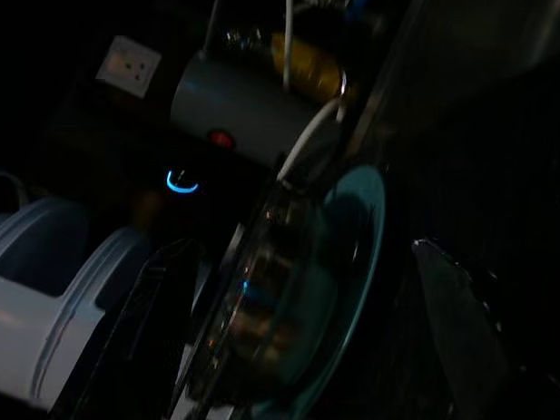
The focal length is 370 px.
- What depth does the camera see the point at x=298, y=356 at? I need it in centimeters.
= 21.9
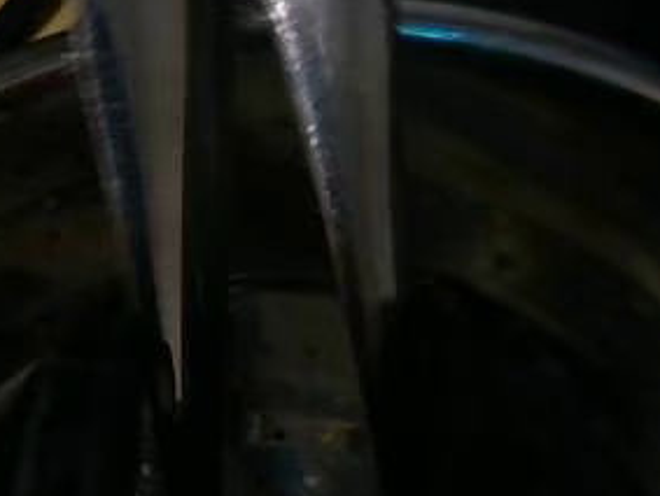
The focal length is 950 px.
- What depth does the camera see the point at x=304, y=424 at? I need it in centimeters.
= 15.7
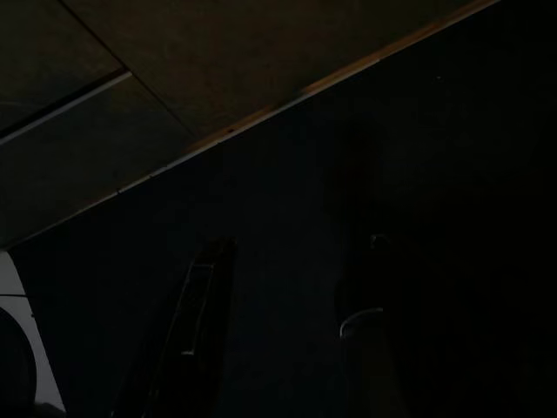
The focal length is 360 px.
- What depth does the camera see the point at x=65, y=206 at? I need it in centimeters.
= 56.4
